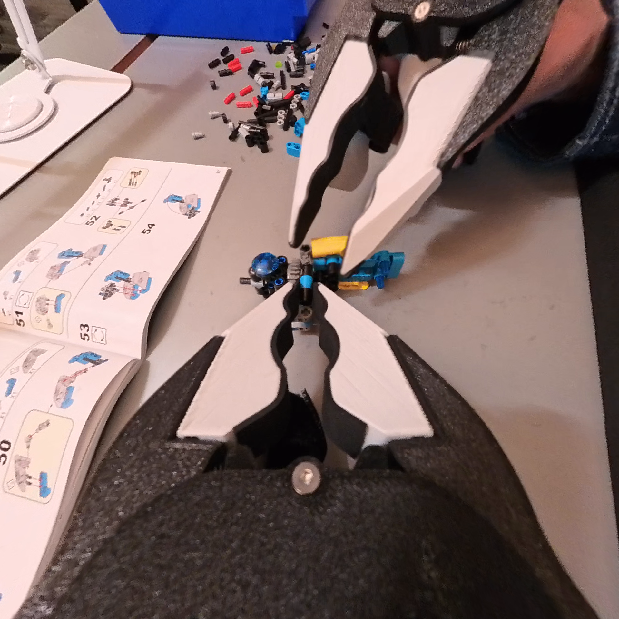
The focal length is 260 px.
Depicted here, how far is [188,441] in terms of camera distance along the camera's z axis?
0.062 m

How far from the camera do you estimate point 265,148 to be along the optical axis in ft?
0.806

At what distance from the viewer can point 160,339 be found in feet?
0.593

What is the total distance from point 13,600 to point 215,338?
173 mm

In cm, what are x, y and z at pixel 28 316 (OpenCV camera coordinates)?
(-19.8, 0.5, 18.3)

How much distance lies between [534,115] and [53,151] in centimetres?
45.7

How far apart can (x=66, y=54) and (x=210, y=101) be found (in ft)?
0.847

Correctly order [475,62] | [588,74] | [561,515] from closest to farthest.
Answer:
1. [475,62]
2. [561,515]
3. [588,74]

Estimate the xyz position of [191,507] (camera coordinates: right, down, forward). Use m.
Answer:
(-0.021, 0.036, 0.047)

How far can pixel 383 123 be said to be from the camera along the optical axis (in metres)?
0.151

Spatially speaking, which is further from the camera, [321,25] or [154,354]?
[321,25]

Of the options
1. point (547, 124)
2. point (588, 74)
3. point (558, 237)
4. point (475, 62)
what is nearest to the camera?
point (475, 62)

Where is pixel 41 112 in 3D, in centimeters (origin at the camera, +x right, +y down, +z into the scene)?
(-29.6, -21.8, 28.7)

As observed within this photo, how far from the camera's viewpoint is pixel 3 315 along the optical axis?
18.6cm

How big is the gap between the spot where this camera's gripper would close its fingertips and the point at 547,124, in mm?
251

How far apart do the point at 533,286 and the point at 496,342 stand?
5.2 cm

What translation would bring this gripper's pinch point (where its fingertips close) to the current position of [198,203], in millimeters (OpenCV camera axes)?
(-97, -78, 74)

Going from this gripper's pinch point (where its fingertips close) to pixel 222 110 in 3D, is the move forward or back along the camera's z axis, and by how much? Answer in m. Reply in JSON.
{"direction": "forward", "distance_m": 0.128}

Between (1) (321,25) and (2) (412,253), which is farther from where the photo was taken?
(1) (321,25)

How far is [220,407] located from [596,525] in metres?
0.189

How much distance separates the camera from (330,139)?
0.438 ft

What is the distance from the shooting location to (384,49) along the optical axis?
0.128m

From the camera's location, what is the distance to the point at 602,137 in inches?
6.83

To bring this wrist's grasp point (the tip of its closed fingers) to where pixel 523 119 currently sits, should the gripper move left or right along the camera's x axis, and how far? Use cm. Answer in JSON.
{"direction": "right", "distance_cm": 18.2}

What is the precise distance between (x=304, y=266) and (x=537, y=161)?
23.0 cm

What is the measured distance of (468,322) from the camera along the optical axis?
0.171 m

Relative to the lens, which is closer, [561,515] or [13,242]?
[561,515]
